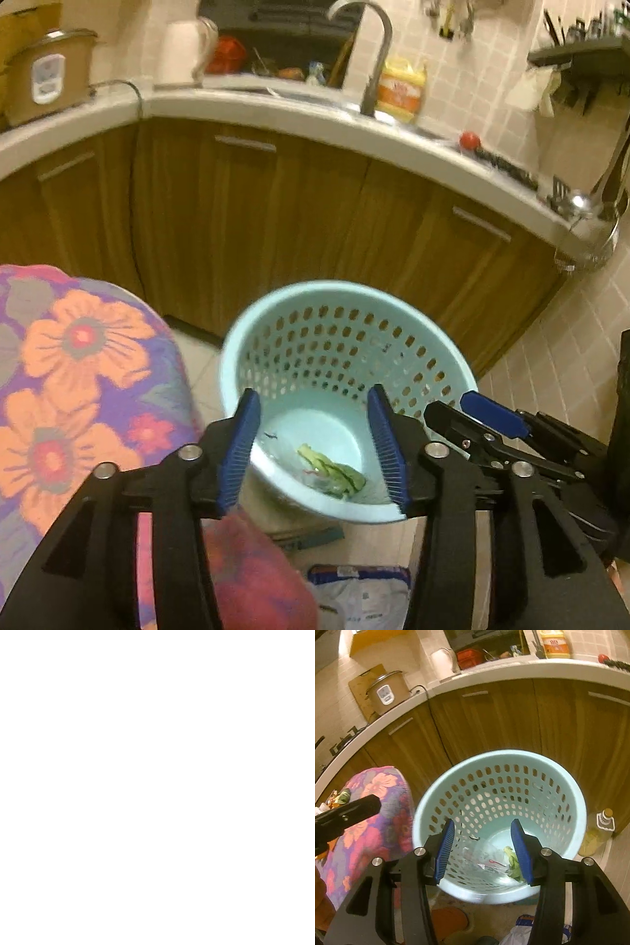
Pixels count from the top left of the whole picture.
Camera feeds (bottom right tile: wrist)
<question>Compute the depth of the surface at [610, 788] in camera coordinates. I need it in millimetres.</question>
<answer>395mm</answer>
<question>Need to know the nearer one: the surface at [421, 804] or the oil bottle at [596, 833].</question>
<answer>The surface at [421, 804]</answer>
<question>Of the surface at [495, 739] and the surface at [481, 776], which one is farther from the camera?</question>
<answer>The surface at [495, 739]</answer>
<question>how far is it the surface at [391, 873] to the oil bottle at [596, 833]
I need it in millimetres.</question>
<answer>749mm</answer>
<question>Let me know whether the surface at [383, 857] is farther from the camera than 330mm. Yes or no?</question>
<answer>No</answer>
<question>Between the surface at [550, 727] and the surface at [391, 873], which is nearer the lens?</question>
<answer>The surface at [391, 873]</answer>
